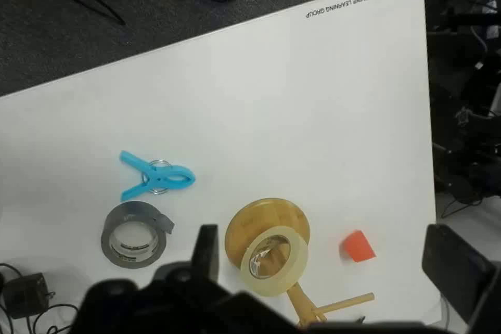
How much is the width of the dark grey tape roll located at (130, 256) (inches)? approximately 4.1 inches
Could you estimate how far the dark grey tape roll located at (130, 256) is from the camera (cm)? approximately 65.1 centimeters
